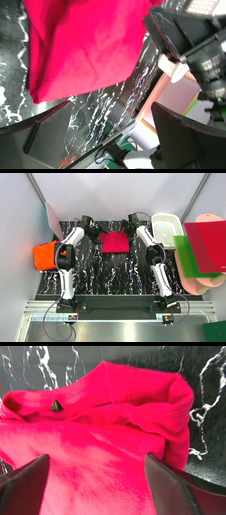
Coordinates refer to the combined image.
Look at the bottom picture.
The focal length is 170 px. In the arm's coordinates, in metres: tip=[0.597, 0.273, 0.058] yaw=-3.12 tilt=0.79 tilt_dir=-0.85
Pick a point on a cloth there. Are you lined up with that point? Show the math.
Cloth there: at (101, 461)
Where the gripper would land if lowered vertically: (102, 454)
Gap right in the image ~ -0.002 m
Gap up in the image ~ -0.008 m
Image right, in the arm's axes = (cos(yaw), sin(yaw)) = (cos(-3.12), sin(-3.12)) = (-1.000, -0.022)
Image up, in the arm's axes = (-sin(yaw), cos(yaw)) = (0.022, -1.000)
Move = gap right * image right + gap up * image up = -0.002 * (-1.000, -0.022) + (-0.008) * (0.022, -1.000) = (0.002, 0.008) m
New position = tip + move = (0.597, 0.273) + (0.002, 0.008) = (0.599, 0.281) m
Length of the move = sqrt(0.002**2 + 0.008**2) = 0.008 m
Lined up (within 0.02 m)? 0.008 < 0.02, so yes
